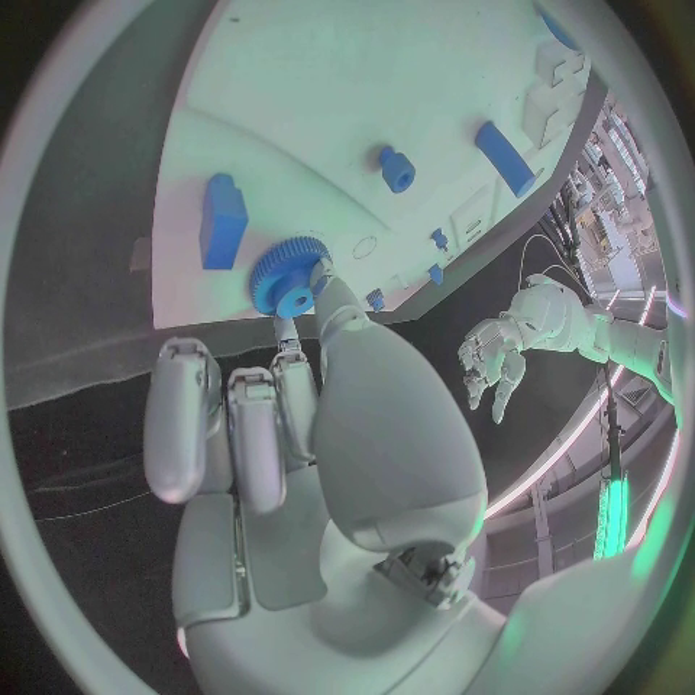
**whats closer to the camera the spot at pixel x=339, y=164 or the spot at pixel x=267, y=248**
spot at pixel x=339, y=164

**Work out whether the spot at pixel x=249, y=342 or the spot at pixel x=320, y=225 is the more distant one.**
spot at pixel x=249, y=342

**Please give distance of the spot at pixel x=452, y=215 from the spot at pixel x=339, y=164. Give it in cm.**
16.6

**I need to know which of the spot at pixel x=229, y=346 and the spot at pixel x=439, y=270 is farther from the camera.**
spot at pixel x=439, y=270

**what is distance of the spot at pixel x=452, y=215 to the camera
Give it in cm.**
17.2

